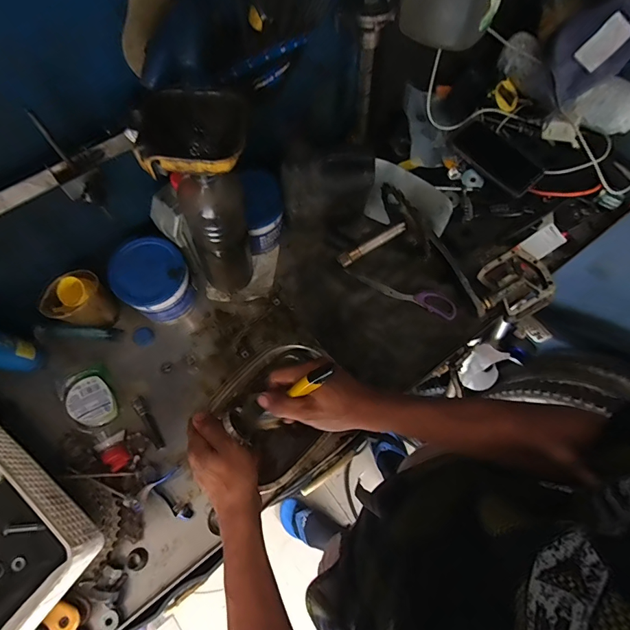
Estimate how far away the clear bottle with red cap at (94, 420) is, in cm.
54.5
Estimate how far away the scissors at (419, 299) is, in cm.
64.2
